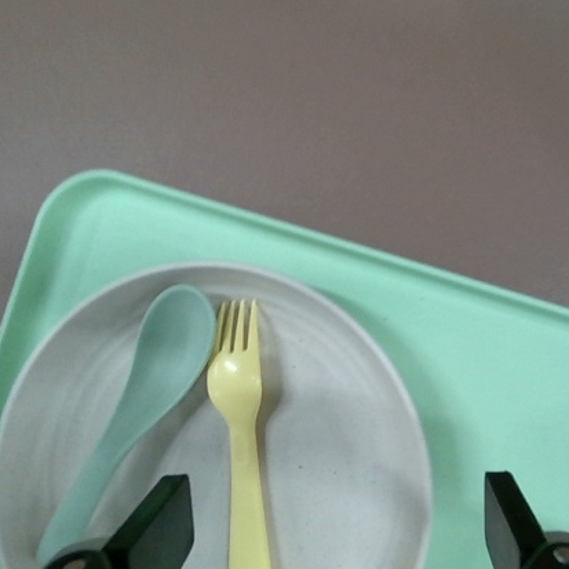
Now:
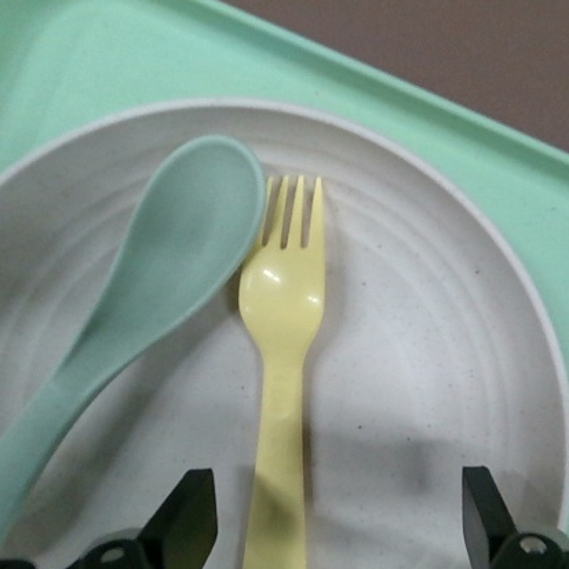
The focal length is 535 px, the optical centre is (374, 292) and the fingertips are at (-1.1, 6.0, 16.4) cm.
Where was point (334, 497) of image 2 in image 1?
[287, 517]
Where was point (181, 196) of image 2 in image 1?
[165, 324]
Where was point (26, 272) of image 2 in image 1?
[77, 380]
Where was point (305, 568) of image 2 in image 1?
[269, 567]
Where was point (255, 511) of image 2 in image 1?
[232, 529]
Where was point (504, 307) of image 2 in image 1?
[381, 377]
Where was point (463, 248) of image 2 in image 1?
[350, 338]
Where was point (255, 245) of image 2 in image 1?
[214, 352]
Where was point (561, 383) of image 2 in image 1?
[416, 427]
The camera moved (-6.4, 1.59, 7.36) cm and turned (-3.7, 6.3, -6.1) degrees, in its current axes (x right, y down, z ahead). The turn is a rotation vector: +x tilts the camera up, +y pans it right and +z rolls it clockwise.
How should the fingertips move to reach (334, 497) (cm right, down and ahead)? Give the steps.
In image 1: (287, 517)
Lens distortion: small
Without the rotation = (287, 517) rotated by (3.7, -6.3, 6.1) degrees = (206, 469)
Disparity in x = 206 - 334 = -128 px
Pixels from centre = 206 - 374 = -168 px
Depth = (focal length * move right - pixels from centre * move ahead) / disparity = (535 * (-6.4) - (-168) * 7.36) / (-128) = (-3424 - (-1236.48)) / (-128) = -2187.52 / (-128) = 17.1 cm
Right of the camera = (x - centre x) * depth / focal length = (334 - 374) * 17.1 / 535 = -1.3 cm
Down from the camera = (y - centre y) * depth / focal length = (497 - 292) * 17.1 / 535 = 6.6 cm
Offset = (right, down, depth) - fingertips = (-1.3, 6.6, 17.1) - (-1.1, 6.0, 16.4) = (-0.2, 0.6, 0.7) cm
Between the fingers? maybe
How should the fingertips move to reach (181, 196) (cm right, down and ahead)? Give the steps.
In image 1: (165, 324)
Lens distortion: small
Without the rotation = (165, 324) rotated by (3.7, -6.3, 6.1) degrees = (94, 263)
Disparity in x = 94 - 181 = -87 px
Pixels from centre = 94 - 374 = -280 px
Depth = (focal length * move right - pixels from centre * move ahead) / disparity = (535 * (-6.4) - (-280) * 7.36) / (-87) = (-3424 - (-2060.8)) / (-87) = -1363.2 / (-87) = 15.7 cm
Right of the camera = (x - centre x) * depth / focal length = (181 - 374) * 15.7 / 535 = -5.7 cm
Down from the camera = (y - centre y) * depth / focal length = (196 - 292) * 15.7 / 535 = -2.8 cm
Offset = (right, down, depth) - fingertips = (-5.7, -2.8, 15.7) - (-1.1, 6.0, 16.4) = (-4.6, -8.8, -0.7) cm
Between the fingers? no
